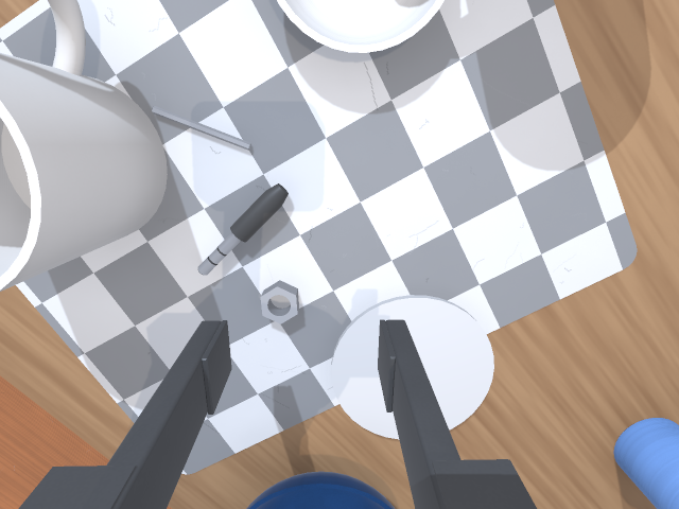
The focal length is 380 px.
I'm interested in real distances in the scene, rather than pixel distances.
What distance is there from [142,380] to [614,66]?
1.005ft

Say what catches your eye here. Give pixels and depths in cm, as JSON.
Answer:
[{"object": "mug", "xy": [70, 158], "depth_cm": 12.3}, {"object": "coaster", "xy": [440, 351], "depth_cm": 22.0}, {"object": "plug", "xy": [247, 225], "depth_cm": 19.1}, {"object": "nut", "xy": [276, 311], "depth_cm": 21.1}]

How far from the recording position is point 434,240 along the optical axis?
205 millimetres

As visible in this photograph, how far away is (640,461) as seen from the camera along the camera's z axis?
8.92 inches

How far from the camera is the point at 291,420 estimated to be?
238 millimetres

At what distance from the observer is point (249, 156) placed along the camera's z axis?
0.192 meters

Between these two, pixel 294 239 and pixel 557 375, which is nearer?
pixel 294 239

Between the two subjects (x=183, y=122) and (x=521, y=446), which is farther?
(x=521, y=446)

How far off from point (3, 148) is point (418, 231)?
0.699ft

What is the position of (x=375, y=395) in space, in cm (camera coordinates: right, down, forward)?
(2.2, 8.5, 22.8)

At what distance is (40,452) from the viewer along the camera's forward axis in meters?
0.532

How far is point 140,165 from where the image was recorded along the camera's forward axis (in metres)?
0.167

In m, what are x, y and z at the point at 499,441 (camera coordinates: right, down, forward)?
(0.104, 0.122, 0.245)

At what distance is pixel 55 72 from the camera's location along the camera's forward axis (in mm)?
143

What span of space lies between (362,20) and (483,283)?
0.484 ft

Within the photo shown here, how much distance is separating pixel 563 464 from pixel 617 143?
20.5cm

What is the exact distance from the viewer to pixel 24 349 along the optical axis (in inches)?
8.77

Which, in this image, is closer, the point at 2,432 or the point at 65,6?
the point at 65,6
